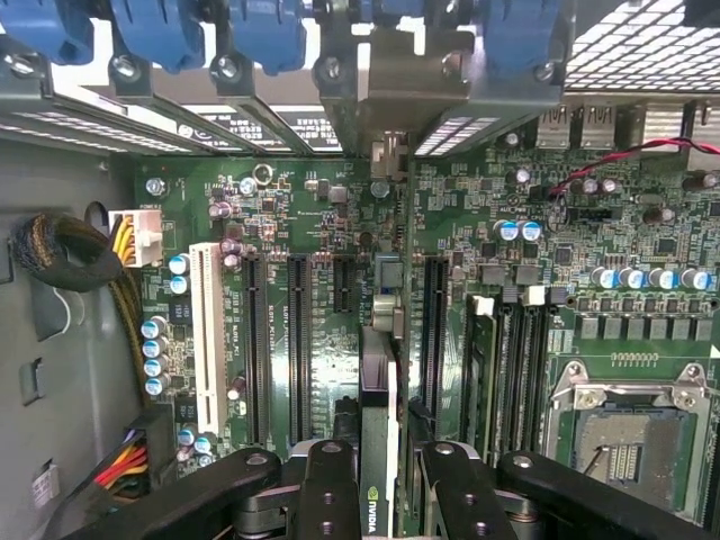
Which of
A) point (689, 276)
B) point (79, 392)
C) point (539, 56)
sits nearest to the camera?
point (539, 56)

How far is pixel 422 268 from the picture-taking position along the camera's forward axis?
20.0 centimetres

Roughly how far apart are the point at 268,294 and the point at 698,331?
0.637 feet

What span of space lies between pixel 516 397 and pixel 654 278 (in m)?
0.081

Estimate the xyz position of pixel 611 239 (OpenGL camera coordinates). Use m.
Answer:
(0.113, 0.016, -0.196)

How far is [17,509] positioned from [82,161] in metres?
0.124

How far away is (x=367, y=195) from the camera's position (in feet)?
0.642

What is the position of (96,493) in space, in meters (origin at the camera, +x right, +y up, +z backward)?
(-0.099, -0.082, -0.165)

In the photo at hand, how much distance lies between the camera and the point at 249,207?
0.646 ft

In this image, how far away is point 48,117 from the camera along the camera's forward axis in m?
0.107

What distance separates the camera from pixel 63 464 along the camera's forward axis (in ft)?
0.541

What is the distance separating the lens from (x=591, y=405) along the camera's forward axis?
0.666 ft

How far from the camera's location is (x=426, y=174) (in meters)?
0.194

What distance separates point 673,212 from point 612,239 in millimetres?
29

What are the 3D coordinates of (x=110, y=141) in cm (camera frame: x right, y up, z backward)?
(-8.4, 4.5, -14.8)

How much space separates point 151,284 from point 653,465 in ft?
0.832

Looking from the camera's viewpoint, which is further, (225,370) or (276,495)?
(225,370)

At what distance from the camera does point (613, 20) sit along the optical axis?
96 mm

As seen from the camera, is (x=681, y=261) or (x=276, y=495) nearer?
(x=276, y=495)

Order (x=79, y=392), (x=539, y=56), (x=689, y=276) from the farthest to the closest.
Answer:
(x=689, y=276), (x=79, y=392), (x=539, y=56)

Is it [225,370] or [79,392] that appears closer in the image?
[79,392]

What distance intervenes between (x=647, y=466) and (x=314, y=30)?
0.241m

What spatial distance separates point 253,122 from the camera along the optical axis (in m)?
0.116
